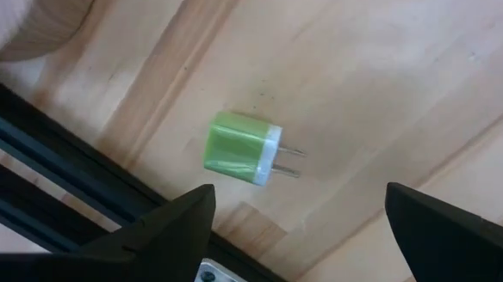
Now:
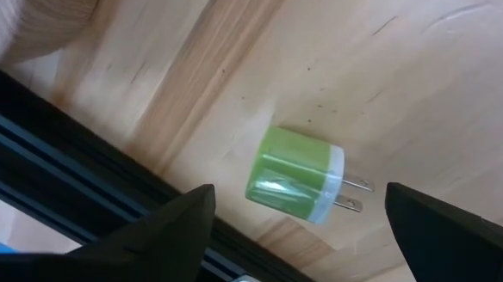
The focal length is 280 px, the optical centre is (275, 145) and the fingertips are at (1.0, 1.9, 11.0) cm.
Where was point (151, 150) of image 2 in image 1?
[121, 143]
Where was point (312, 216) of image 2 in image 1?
[256, 176]
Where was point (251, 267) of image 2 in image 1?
[211, 252]
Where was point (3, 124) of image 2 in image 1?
out of view
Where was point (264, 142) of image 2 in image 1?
[217, 118]
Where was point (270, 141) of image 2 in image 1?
[221, 117]
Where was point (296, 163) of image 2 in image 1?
[241, 131]
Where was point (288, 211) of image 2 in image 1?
[236, 173]
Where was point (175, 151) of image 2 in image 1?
[143, 143]
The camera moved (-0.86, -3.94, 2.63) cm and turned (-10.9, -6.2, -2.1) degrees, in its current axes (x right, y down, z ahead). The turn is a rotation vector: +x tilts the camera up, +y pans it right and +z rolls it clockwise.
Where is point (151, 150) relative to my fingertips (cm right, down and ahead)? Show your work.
In image 1: (121, 143)
Lens distortion: small
With the camera's turn undone = (121, 143) rotated by (10.9, 6.2, 2.1) degrees = (157, 85)
Parallax in y = 85 − 150 = -65 px
Pixels from centre = 85 − 145 = -60 px
Depth = (focal length × move down − pixels from centre × move ahead) / parallax = (280 × (-3.94) − (-60) × 2.63) / (-65) = (-1103.2 − (-157.8)) / (-65) = -945.4 / (-65) = 14.5 cm
Right of the camera = (x − centre x) × depth / focal length = (151 − 275) × 14.5 / 280 = -6.4 cm
Down from the camera = (y − centre y) × depth / focal length = (150 − 145) × 14.5 / 280 = 0.3 cm
From the fingertips = (right, down, depth) − fingertips = (-6.4, 0.3, 14.5) − (1.0, 1.9, 11.0) = (-7.4, -1.6, 3.5) cm
Would closing now pinch that exact spot? no
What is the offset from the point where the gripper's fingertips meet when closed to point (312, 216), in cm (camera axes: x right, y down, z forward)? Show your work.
In image 1: (256, 176)
Lens distortion: small
With the camera's turn undone = (256, 176) rotated by (10.9, 6.2, 2.1) degrees = (286, 122)
Parallax in y = 122 − 216 = -94 px
Pixels from centre = 122 − 145 = -23 px
Depth = (focal length × move down − pixels from centre × move ahead) / parallax = (280 × (-3.94) − (-23) × 2.63) / (-94) = (-1103.2 − (-60.49)) / (-94) = -1042.71 / (-94) = 11.1 cm
Right of the camera = (x − centre x) × depth / focal length = (312 − 275) × 11.1 / 280 = 1.5 cm
Down from the camera = (y − centre y) × depth / focal length = (216 − 145) × 11.1 / 280 = 2.8 cm
From the fingertips = (right, down, depth) − fingertips = (1.5, 2.8, 11.1) − (1.0, 1.9, 11.0) = (0.5, 0.9, 0.1) cm
Would closing now pinch that exact spot? yes
